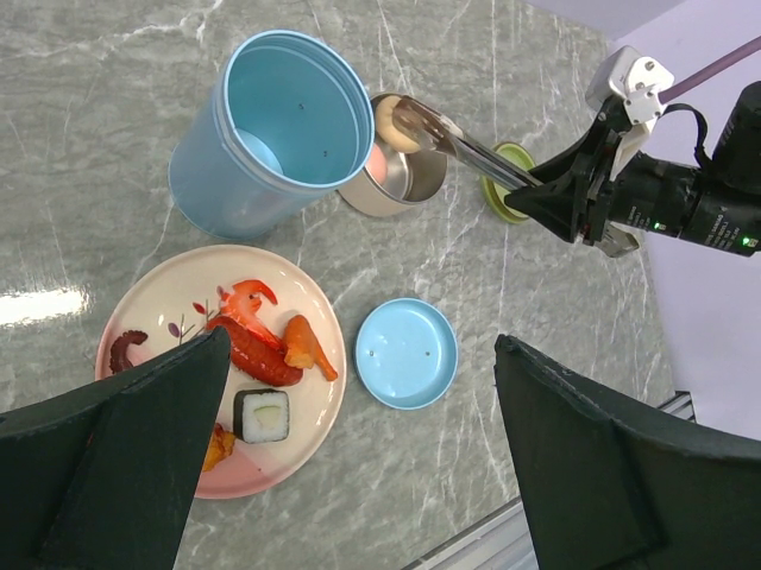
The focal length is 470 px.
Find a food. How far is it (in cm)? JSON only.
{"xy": [259, 410], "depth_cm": 38.0}
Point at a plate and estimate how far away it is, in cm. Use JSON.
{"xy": [406, 349], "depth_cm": 49.6}
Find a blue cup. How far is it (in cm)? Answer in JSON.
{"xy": [281, 133], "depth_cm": 40.9}
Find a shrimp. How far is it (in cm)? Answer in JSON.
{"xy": [241, 303], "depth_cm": 39.4}
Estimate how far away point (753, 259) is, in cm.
78.7
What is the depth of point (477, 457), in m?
0.56
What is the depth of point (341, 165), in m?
0.35
